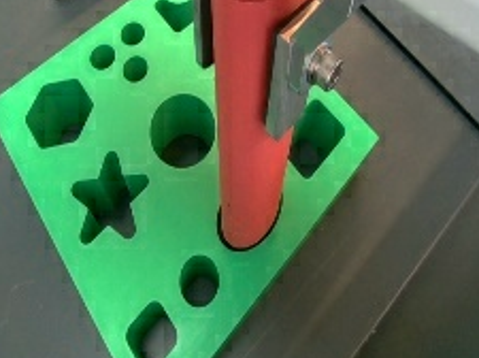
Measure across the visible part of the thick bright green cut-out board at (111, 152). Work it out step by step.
Actual size ≈ 23.7 cm
Opposite edges: (22, 81), (272, 281)
Size in pixels = sqrt((272 - 22)^2 + (281 - 81)^2) = 320 px
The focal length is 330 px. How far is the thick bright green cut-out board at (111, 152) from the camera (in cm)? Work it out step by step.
Distance = focal length * actual size / size in pixels = 330 * 23.7 / 320 = 24.4 cm
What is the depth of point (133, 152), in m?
0.26
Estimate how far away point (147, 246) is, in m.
0.23
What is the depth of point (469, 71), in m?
0.35
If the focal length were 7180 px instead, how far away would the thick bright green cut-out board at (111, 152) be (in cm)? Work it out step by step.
Distance = focal length * actual size / size in pixels = 7180 * 23.7 / 320 = 531.8 cm
